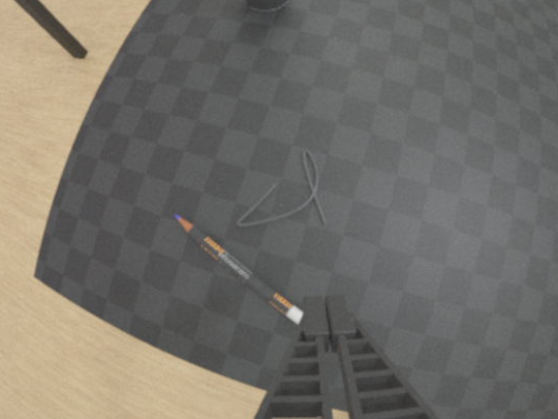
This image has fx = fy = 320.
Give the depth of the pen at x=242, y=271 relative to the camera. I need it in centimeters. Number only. 26.2
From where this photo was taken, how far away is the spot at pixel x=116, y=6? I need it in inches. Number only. 55.6
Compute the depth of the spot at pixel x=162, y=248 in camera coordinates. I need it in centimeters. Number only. 28.2
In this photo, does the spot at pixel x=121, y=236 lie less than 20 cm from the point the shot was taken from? no
